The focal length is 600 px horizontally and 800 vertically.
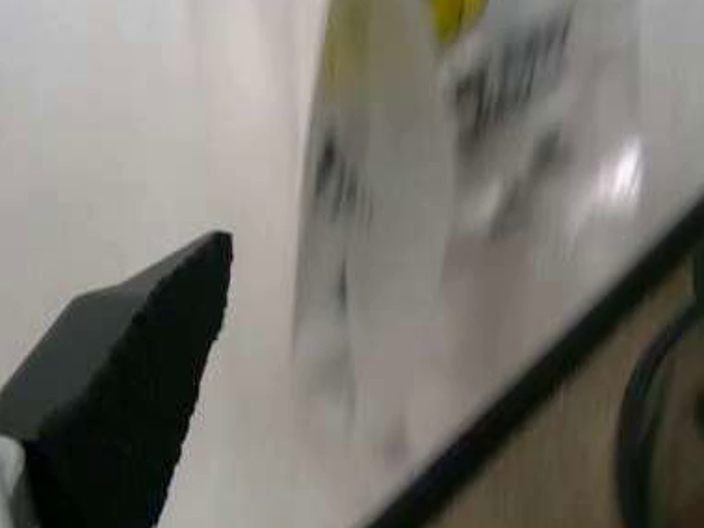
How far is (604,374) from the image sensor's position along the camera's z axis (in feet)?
2.042

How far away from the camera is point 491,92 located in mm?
410

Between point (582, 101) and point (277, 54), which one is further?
point (582, 101)

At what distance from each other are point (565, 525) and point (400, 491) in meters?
0.154

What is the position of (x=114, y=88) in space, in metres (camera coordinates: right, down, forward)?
(-0.119, -0.067, 0.319)

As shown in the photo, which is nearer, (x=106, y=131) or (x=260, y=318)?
(x=106, y=131)

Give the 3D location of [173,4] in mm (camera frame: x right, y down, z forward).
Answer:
(-91, -101, 322)

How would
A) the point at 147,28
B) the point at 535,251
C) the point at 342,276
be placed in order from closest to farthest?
the point at 147,28
the point at 342,276
the point at 535,251

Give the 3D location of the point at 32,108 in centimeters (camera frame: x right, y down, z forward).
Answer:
(-15.1, -5.6, 30.3)

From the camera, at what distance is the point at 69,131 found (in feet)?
1.029

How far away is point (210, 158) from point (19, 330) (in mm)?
118

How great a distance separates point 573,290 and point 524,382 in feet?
0.278

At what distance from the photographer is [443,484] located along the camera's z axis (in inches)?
21.79

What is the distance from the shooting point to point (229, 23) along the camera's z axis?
33.9 centimetres

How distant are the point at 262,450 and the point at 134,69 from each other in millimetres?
213

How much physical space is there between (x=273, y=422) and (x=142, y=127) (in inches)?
7.10

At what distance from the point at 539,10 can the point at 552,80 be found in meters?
0.042

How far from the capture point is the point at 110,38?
1.021ft

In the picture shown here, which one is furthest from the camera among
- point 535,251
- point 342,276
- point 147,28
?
point 535,251

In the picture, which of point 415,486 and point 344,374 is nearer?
point 344,374

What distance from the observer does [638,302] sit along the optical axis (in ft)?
2.153

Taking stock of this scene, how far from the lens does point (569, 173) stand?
0.451 metres

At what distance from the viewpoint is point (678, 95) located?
599 mm
